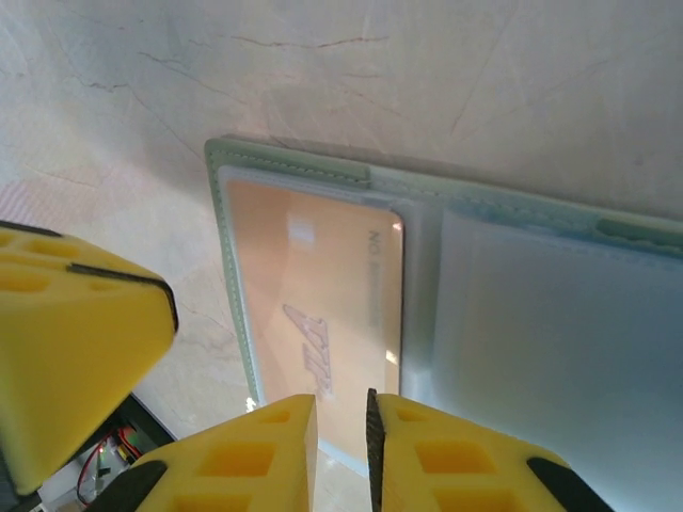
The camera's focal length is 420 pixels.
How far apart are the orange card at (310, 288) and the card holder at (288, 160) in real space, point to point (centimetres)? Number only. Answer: 3.5
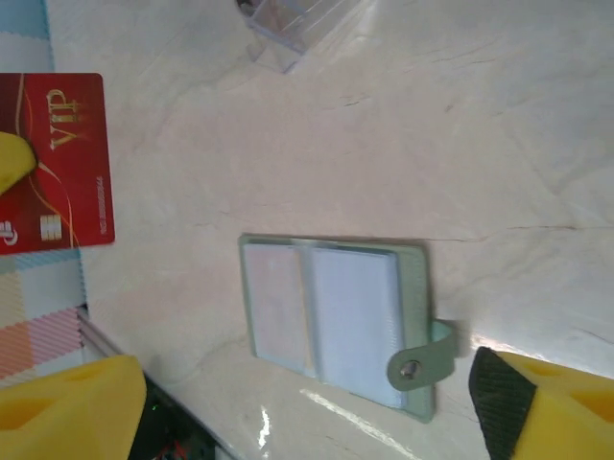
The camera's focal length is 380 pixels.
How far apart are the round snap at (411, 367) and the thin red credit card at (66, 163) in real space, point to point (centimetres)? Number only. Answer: 19.0
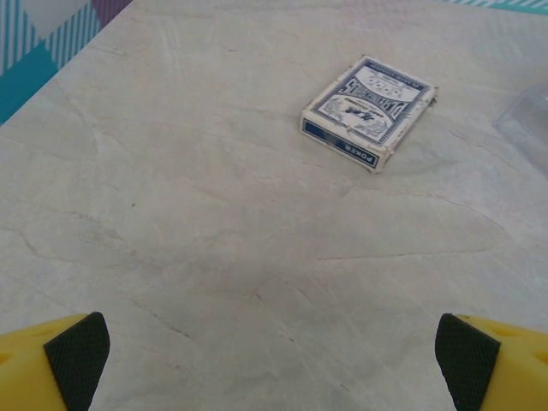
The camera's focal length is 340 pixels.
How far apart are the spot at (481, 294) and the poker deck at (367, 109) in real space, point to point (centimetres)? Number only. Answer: 13.7
